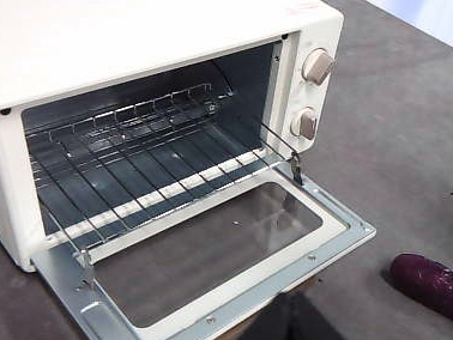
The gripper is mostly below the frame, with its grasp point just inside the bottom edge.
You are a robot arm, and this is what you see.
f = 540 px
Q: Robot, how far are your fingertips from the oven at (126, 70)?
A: around 356 millimeters
